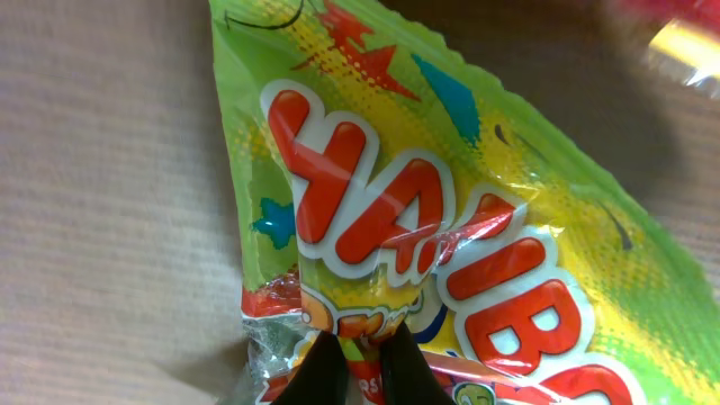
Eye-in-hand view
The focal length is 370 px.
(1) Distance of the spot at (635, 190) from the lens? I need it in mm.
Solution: Roughly 89 millimetres
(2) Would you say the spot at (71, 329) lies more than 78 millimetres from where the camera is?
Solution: Yes
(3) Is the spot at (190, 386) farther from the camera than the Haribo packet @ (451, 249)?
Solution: Yes
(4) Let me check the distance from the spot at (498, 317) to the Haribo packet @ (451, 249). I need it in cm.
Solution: Roughly 2.1 centimetres
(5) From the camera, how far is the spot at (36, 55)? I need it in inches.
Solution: Roughly 2.9 inches
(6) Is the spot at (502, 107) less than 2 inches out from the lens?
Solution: No
